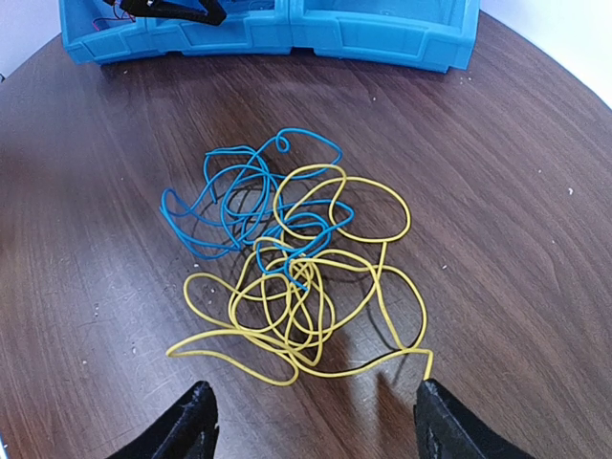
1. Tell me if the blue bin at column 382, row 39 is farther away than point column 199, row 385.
yes
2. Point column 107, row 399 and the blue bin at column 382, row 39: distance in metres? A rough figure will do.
0.35 m
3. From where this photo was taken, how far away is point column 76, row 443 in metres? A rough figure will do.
0.16 m
